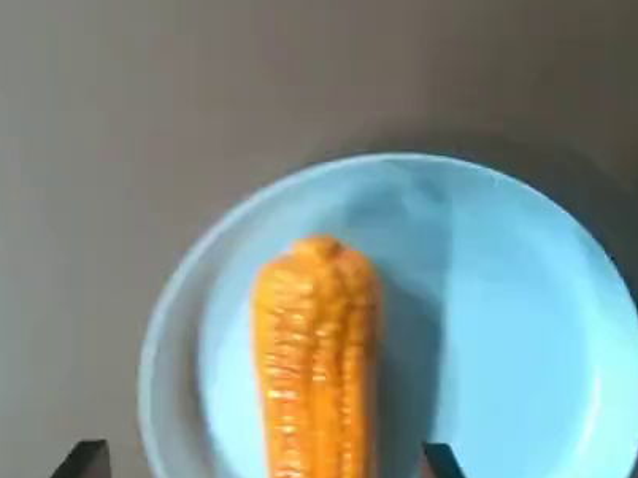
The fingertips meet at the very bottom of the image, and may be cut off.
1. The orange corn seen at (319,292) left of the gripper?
no
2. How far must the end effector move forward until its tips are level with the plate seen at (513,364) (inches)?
approximately 3.2 in
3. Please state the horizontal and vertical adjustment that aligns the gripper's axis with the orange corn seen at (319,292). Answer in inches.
right: 0.6 in, up: 1.3 in
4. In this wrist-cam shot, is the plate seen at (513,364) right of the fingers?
yes
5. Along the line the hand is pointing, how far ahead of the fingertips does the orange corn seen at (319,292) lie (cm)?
approximately 4.4 cm
